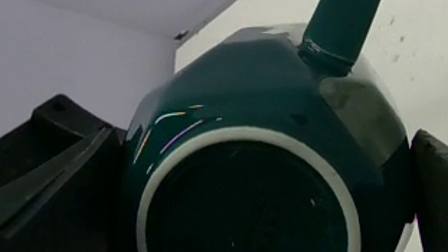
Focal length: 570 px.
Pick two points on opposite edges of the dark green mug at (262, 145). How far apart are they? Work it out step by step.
True span ≈ 6.6 cm
Endpoints: (128, 151), (407, 139)
Apparent span = √((407 - 128)² + (151 - 139)²) = 279 px
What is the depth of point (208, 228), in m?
0.119
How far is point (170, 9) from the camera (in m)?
1.034
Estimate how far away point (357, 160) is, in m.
0.118
